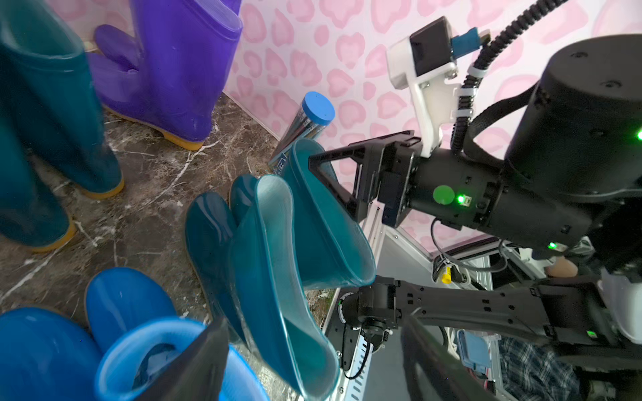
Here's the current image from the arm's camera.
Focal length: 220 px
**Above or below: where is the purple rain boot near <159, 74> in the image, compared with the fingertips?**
In the image, the purple rain boot near <159, 74> is above the fingertips.

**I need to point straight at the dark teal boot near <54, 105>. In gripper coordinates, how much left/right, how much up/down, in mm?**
The sideways and vertical offset from the gripper's axis to the dark teal boot near <54, 105> is 231 millimetres to the left and 69 millimetres up.

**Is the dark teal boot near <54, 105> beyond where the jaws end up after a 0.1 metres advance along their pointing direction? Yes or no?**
yes

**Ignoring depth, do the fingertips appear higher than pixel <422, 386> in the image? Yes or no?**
Yes.

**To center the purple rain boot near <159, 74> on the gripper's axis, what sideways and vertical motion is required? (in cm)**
Move the gripper 24.3 centimetres to the left and 9.4 centimetres up.

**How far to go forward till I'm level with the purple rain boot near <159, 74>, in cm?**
Looks like 33.7 centimetres.

